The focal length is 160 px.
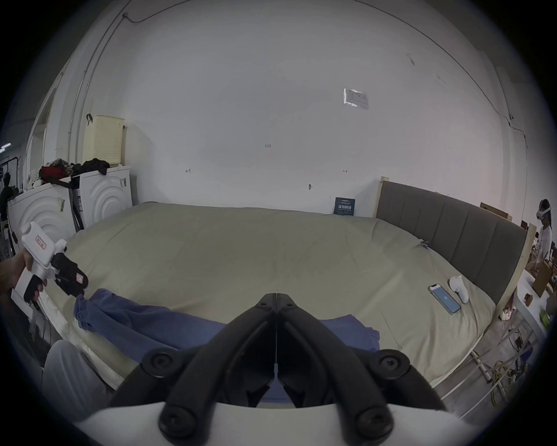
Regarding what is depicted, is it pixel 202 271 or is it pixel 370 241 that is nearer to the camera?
pixel 202 271

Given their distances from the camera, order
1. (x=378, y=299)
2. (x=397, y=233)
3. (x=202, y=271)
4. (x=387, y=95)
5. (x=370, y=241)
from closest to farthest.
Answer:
(x=378, y=299) < (x=202, y=271) < (x=370, y=241) < (x=397, y=233) < (x=387, y=95)

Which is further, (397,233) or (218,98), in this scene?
(218,98)

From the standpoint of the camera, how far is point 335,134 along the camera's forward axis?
1.087 meters

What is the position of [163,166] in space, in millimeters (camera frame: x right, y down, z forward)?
(-991, -488, 1136)

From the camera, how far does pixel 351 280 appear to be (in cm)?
44.6

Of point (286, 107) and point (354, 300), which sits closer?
point (354, 300)

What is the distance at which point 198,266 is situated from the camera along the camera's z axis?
0.457 m

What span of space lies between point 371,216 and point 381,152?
55.7cm

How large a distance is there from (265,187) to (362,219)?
2.463ft

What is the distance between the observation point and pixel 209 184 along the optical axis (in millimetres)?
1199

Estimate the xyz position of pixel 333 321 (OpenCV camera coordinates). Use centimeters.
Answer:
(12.1, 21.5, 30.8)

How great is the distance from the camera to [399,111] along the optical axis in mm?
980

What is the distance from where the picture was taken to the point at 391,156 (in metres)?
1.126

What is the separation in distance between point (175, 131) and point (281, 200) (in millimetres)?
1065

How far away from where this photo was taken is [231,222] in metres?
0.843

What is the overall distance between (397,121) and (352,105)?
0.463 meters

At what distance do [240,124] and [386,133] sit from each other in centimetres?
119.4

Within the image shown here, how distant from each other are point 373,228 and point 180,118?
162.8 cm

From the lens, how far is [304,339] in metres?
0.060

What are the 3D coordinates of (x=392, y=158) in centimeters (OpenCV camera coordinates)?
(98.5, -56.1, 113.2)

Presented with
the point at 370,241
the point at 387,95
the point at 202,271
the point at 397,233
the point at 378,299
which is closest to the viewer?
the point at 378,299

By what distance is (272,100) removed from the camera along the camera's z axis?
3.295ft
